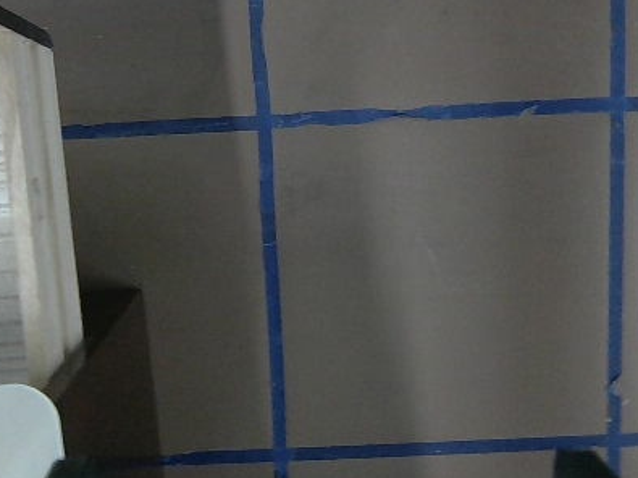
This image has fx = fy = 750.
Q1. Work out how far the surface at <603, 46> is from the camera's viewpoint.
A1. 20.1 inches

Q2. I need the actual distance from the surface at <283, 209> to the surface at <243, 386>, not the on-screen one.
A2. 5.2 inches

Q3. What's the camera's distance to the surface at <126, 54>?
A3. 19.4 inches

